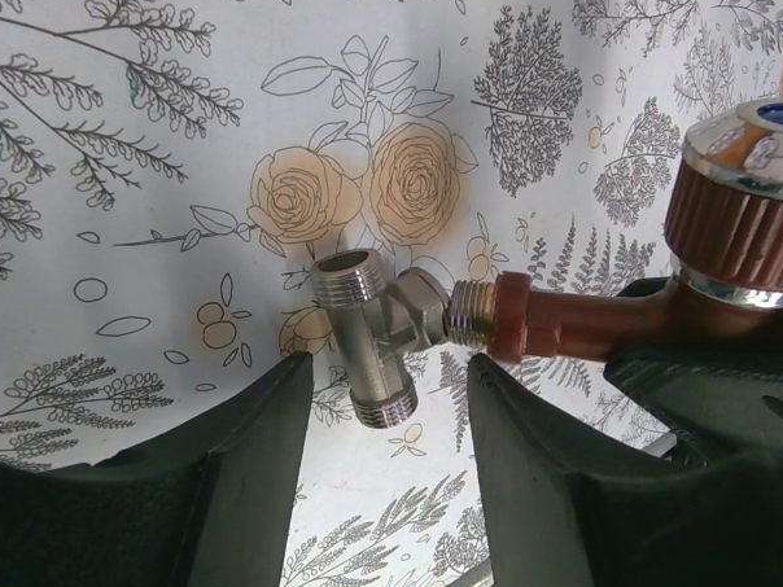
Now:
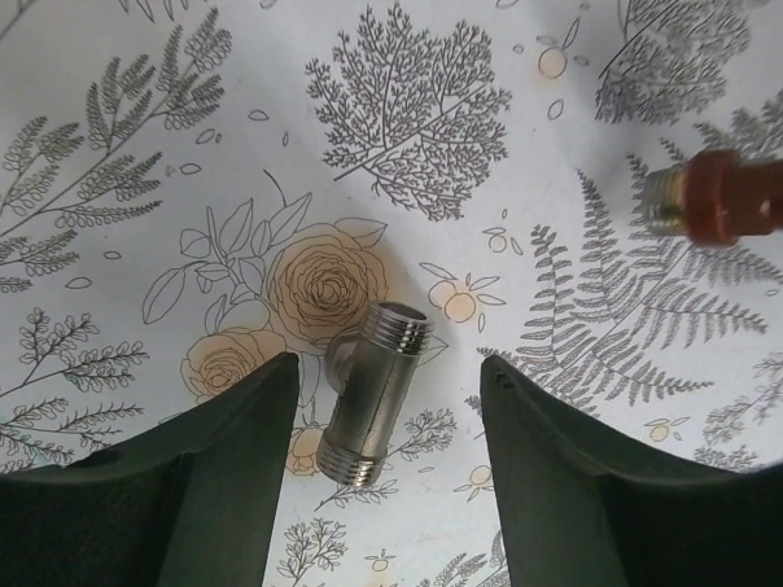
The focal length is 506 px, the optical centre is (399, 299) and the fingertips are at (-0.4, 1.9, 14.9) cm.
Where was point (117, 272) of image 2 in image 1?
[275, 15]
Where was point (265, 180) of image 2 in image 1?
[434, 57]
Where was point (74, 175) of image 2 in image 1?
out of view
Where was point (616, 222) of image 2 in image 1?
[571, 267]
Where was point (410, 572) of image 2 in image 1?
[307, 522]
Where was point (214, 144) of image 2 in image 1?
out of view
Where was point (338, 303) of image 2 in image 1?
[416, 202]
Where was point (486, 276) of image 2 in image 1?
[503, 254]
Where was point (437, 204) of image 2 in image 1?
[509, 175]
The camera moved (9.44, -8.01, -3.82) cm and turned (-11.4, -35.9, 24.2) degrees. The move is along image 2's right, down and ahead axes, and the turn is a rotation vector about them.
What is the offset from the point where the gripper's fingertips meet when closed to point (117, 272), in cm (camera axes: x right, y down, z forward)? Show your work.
Same point in image 1: (275, 15)
Lens distortion: small
With the camera's turn undone = (275, 15) rotated by (11.4, 35.9, -24.2) degrees = (454, -105)
Shift in y = -105 - 272 = -377 px
Pixels from centre = -105 - 299 = -404 px
Depth = (focal length · move down - pixels from centre · move ahead) / shift = (506 · (-8.01) - (-404) · (-3.82)) / (-377) = (-4053.06 - 1543.28) / (-377) = -5596.34 / (-377) = 14.8 cm
Right of the camera ≈ -8.4 cm
Down from the camera ≈ -0.8 cm
Offset = (right, down, depth) - fingertips = (-8.4, -0.8, 14.8) - (-0.4, 1.9, 14.9) = (-8.0, -2.7, -0.1) cm
If I closed now, would that point be between the fingertips? no
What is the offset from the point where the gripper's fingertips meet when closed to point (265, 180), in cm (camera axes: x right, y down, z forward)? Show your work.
Same point in image 1: (434, 57)
Lens distortion: small
With the camera's turn undone = (434, 57) rotated by (11.4, 35.9, -24.2) degrees = (653, -227)
Shift in y = -227 - 180 = -407 px
Pixels from centre = -227 - 299 = -526 px
Depth = (focal length · move down - pixels from centre · move ahead) / shift = (506 · (-8.01) - (-526) · (-3.82)) / (-407) = (-4053.06 - 2009.32) / (-407) = -6062.38 / (-407) = 14.9 cm
Right of the camera = (x - centre x) · depth / focal length = (265 - 399) · 14.9 / 506 = -3.9 cm
Down from the camera = (y - centre y) · depth / focal length = (180 - 299) · 14.9 / 506 = -3.5 cm
Offset = (right, down, depth) - fingertips = (-3.9, -3.5, 14.9) - (-0.4, 1.9, 14.9) = (-3.5, -5.4, 0.0) cm
If I closed now, would that point be between the fingertips? no
